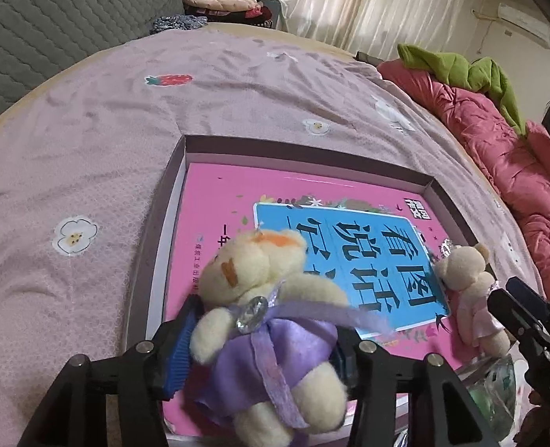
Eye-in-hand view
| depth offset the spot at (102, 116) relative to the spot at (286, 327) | 141 millimetres |
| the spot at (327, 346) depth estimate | 75 millimetres |
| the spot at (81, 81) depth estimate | 266 millimetres |
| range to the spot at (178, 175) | 178 millimetres |
